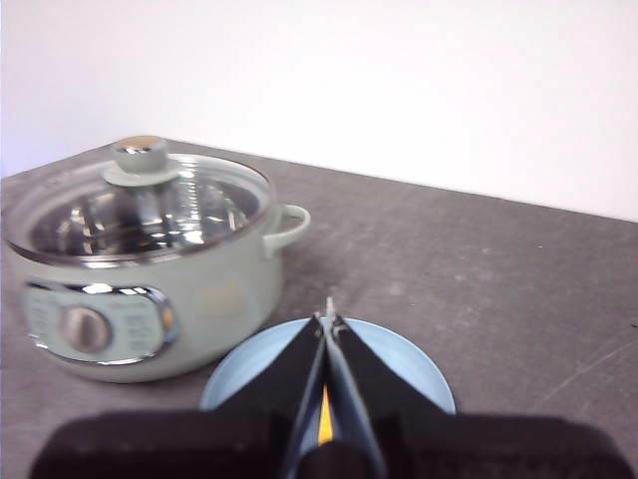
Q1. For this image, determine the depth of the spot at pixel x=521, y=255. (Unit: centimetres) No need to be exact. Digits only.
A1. 61

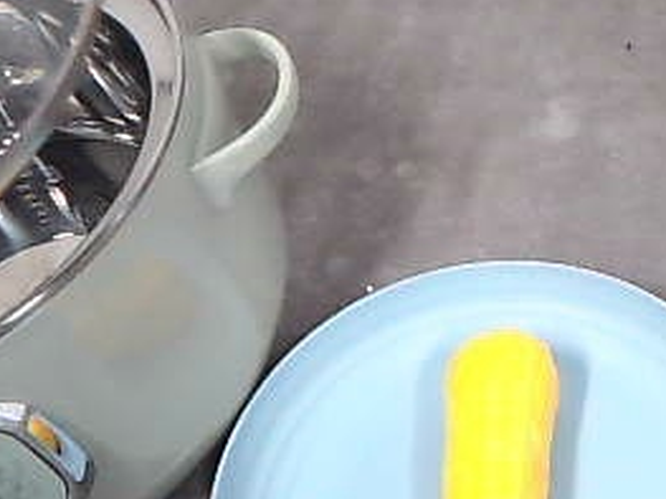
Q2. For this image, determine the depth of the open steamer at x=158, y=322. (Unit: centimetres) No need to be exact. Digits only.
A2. 39

